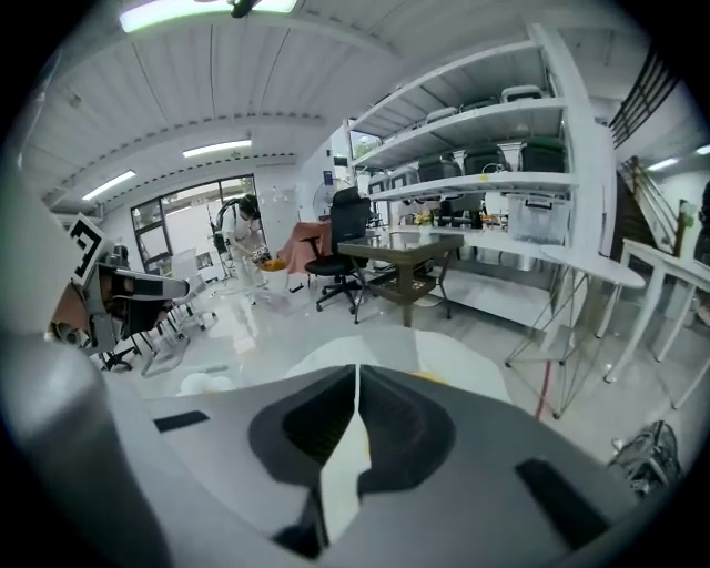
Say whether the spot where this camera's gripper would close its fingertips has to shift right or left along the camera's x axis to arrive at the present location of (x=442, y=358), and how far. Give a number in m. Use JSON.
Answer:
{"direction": "right", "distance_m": 0.369}

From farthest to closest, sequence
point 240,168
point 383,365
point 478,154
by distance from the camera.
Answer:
1. point 240,168
2. point 478,154
3. point 383,365

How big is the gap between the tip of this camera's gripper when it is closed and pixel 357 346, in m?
0.775

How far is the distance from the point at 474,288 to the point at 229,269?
16.274ft

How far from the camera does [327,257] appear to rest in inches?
69.25

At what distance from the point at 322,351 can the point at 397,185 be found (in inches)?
63.80

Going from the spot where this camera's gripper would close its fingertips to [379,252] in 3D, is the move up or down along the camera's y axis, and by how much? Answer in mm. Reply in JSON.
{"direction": "up", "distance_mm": 198}

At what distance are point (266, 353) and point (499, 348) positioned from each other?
5.383ft

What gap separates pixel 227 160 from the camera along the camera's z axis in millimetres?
3085

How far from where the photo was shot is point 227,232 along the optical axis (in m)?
1.530

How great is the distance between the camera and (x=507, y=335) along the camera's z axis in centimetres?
94.2

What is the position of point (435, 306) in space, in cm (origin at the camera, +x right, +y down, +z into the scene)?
(69.1, 22.4, 143.8)

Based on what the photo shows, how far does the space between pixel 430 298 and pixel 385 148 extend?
4.839ft

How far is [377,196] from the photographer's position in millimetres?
1544

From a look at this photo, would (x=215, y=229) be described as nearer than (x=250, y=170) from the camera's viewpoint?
Yes

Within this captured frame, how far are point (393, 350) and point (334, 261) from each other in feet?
3.399

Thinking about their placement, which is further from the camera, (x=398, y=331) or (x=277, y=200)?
(x=277, y=200)

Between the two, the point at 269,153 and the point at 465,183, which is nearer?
the point at 465,183

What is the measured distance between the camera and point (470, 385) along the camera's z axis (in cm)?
50.0

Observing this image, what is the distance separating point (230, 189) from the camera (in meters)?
3.567

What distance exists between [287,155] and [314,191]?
1.310 metres

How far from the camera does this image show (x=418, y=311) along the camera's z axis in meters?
1.416

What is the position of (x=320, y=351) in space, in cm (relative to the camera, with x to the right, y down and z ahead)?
(-20.1, 35.4, 81.2)

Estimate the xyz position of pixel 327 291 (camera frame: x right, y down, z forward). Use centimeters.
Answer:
(-39.2, 11.4, 206.7)

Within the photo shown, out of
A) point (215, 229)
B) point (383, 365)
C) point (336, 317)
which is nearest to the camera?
point (383, 365)

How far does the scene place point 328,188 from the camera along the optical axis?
4.870 metres

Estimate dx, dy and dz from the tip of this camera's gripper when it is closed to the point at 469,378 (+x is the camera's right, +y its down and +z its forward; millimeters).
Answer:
(431, 319, 417)
